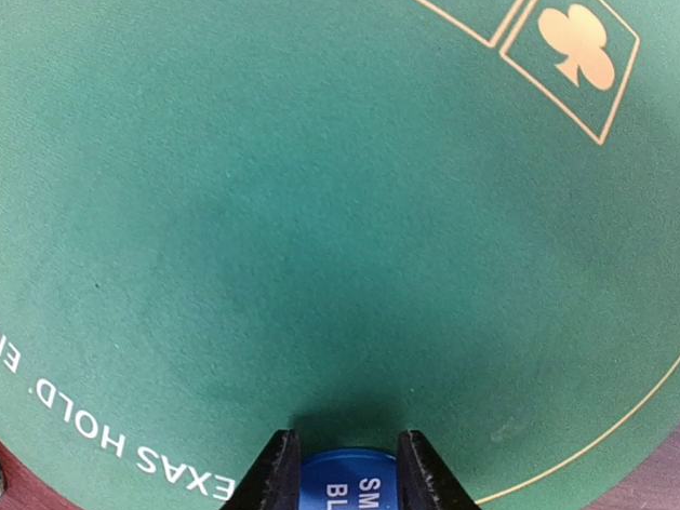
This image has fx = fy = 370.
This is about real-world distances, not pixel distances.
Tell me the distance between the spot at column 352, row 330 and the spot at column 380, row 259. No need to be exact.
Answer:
~2 cm.
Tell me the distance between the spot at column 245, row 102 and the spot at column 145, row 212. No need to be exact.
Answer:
~4 cm.
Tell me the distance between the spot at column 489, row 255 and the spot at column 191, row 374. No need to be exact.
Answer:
~9 cm.
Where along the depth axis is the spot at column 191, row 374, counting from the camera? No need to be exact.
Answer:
~9 cm.
